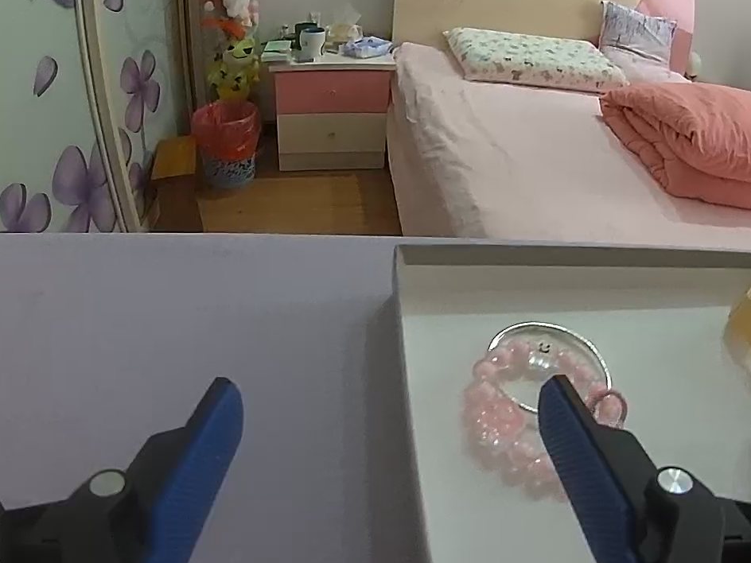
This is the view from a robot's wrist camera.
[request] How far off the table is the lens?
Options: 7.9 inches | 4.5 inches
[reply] 7.9 inches
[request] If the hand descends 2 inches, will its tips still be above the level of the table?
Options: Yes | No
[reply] Yes
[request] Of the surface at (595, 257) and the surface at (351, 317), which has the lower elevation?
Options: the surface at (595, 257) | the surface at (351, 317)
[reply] the surface at (351, 317)
